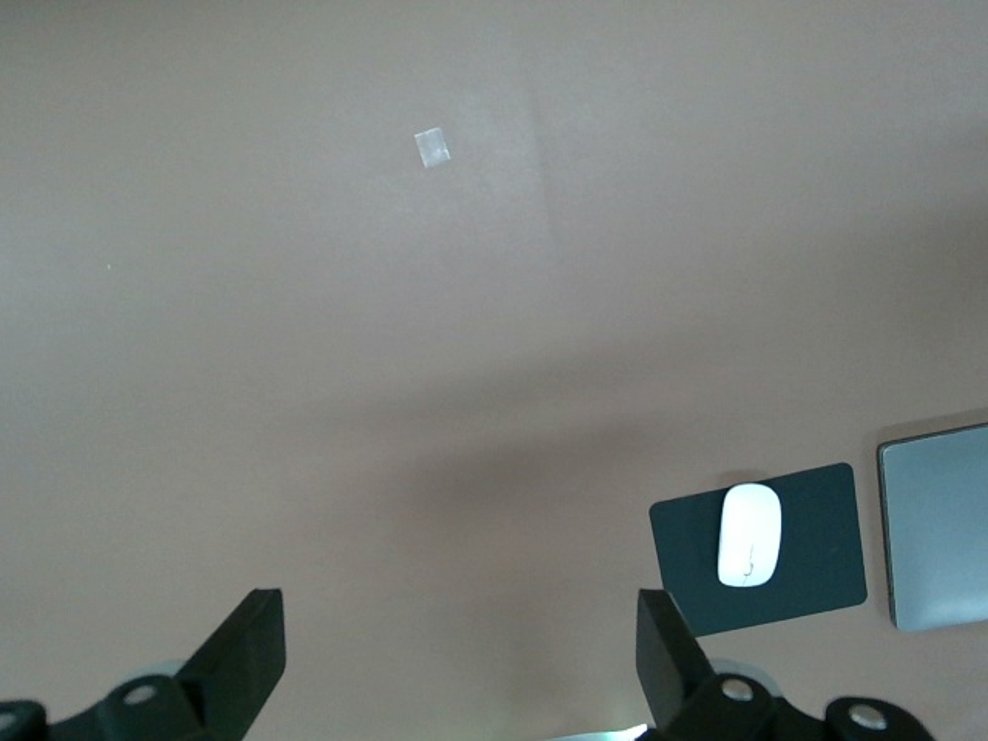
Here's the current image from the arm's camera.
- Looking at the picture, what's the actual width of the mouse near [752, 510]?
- 59 millimetres
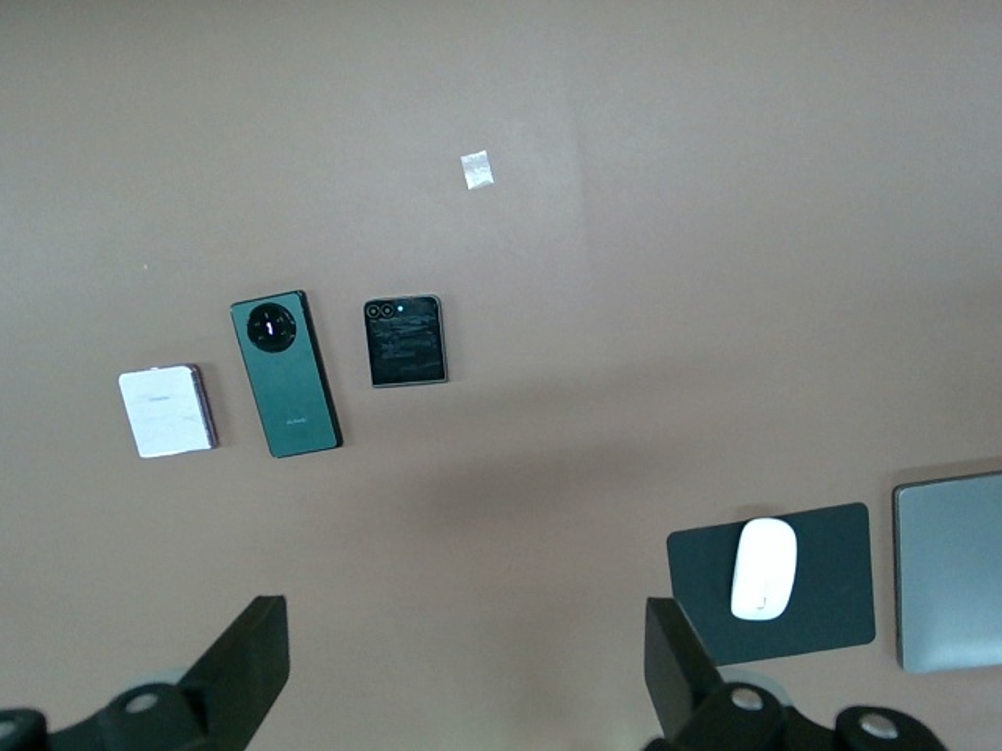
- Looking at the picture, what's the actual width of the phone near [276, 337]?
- 73 millimetres
